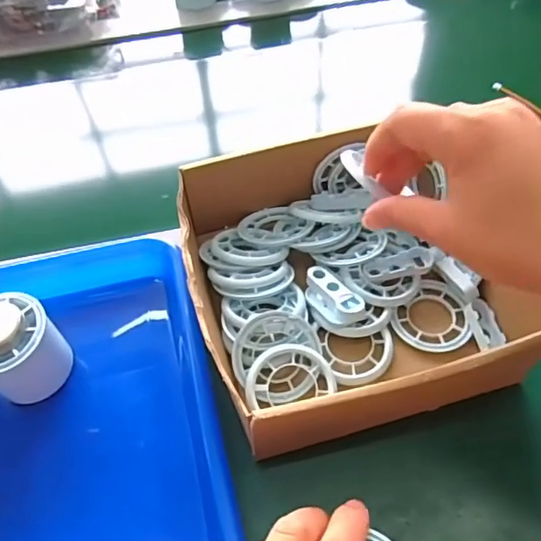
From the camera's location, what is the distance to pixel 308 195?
41.6cm

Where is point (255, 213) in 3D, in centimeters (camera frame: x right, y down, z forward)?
(-1.2, -4.4, 41.6)

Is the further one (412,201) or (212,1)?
(212,1)

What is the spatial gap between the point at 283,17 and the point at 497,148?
0.53 meters

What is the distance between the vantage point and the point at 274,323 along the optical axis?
1.137ft

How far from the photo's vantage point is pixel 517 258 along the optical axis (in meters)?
0.23

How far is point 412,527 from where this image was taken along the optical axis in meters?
0.30

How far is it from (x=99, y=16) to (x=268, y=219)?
392 mm

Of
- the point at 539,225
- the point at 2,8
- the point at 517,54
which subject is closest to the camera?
the point at 539,225

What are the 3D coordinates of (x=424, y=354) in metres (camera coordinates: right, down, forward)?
(0.103, 0.057, 0.357)

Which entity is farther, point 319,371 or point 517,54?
point 517,54

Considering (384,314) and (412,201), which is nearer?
(412,201)

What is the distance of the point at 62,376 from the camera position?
348 mm

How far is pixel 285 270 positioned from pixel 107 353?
0.14 m

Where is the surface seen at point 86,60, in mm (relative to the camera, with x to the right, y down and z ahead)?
(-230, -262, 670)

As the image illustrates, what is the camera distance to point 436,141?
0.25 m

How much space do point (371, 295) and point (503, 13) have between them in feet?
1.88

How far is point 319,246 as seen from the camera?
15.18 inches

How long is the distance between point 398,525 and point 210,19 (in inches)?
23.48

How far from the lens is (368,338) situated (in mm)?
358

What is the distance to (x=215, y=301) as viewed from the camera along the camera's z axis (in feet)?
1.20

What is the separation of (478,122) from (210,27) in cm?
52.5

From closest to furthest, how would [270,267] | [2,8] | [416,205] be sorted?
[416,205], [270,267], [2,8]
